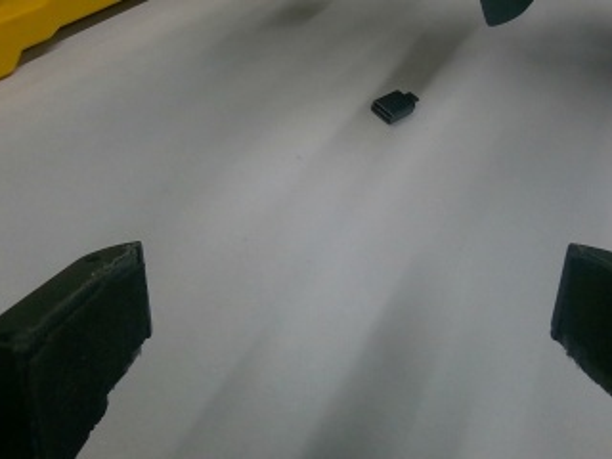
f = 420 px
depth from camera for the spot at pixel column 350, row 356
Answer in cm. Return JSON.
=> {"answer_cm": 14.3}
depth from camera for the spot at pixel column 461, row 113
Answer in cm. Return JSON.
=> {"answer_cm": 23.1}
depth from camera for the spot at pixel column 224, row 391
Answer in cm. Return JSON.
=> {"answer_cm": 13.2}
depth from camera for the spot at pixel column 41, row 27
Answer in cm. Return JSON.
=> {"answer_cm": 20.1}
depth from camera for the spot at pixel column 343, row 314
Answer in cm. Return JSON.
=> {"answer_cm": 15.2}
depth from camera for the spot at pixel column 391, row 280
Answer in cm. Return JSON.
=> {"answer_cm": 16.3}
